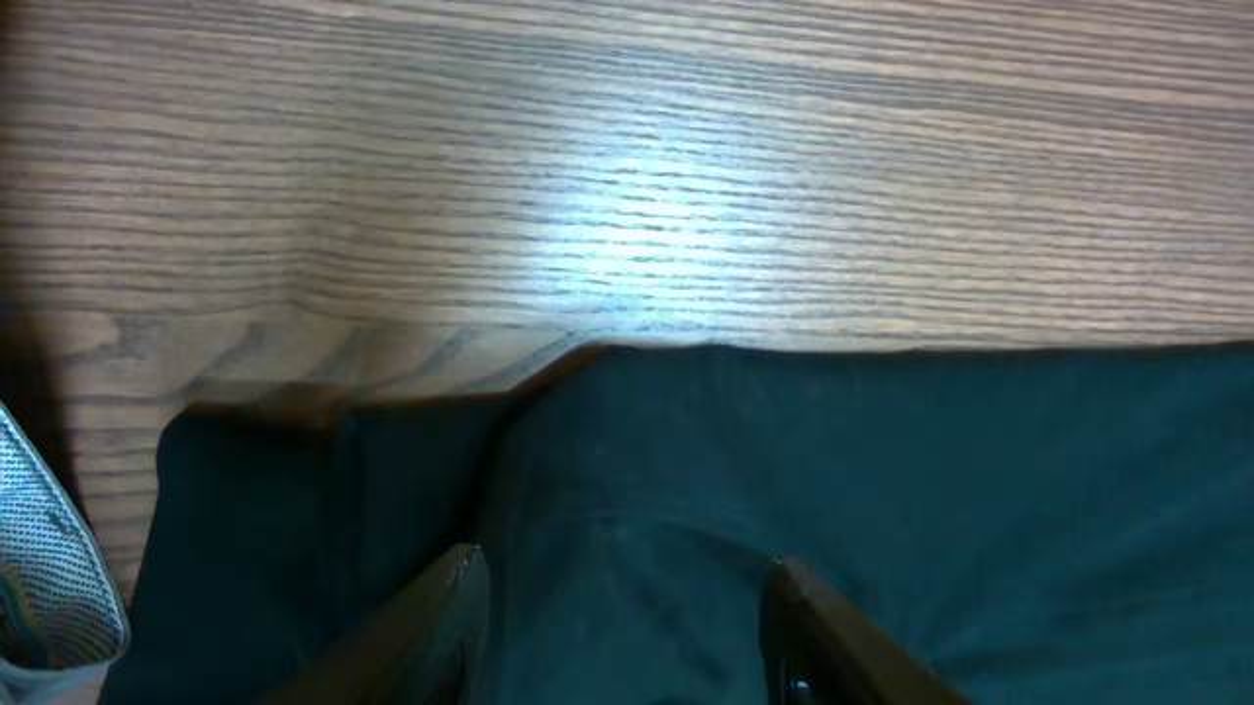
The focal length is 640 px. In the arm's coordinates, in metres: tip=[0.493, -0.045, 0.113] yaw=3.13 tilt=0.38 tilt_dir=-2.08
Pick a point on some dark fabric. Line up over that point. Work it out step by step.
Dark fabric: pixel (1008, 492)
Spot straight below the gripper: (560, 413)
Error right in the image: about 0.170 m
Error up in the image: about -0.036 m
Image right, in the arm's axes = (cos(yaw), sin(yaw)) = (cos(3.13), sin(3.13)) = (-1.000, 0.012)
Image up, in the arm's axes = (-sin(yaw), cos(yaw)) = (-0.012, -1.000)
Move = error right * image right + error up * image up = 0.170 * (-1.000, 0.012) + (-0.036) * (-0.012, -1.000) = (-0.170, 0.038) m
Goal = tip + move = (0.493, -0.045) + (-0.170, 0.038) = (0.323, -0.007) m
Length of the move = sqrt((-0.170)^2 + 0.038^2) = 0.174 m
Lined up before the move (within 0.02 m)? 0.174 >= 0.02, so no
